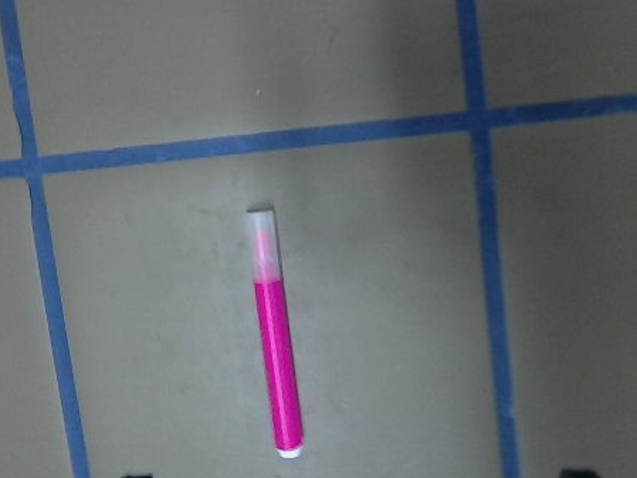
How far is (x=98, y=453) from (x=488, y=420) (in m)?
0.236

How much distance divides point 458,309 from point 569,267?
6.5 cm

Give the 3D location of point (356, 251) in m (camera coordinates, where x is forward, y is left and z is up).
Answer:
(0.379, -0.022, -0.007)

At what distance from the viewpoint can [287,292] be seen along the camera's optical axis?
0.382 metres

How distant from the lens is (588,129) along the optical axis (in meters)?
0.358

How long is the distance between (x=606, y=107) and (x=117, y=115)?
265 mm

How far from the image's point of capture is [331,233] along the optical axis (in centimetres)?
37.7

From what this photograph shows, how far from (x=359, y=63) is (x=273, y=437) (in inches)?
8.82

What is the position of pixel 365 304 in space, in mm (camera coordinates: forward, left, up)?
(385, -27, -38)

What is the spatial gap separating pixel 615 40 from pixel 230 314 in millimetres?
255

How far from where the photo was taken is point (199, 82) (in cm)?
36.3

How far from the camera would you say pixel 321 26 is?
356 millimetres

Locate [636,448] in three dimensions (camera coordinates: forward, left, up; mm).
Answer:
(392, -187, -124)

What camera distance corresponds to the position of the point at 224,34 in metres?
0.358

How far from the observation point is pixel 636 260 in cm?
36.9

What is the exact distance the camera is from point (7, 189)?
0.374 m

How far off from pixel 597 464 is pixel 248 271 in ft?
0.774

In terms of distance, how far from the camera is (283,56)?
0.360 meters
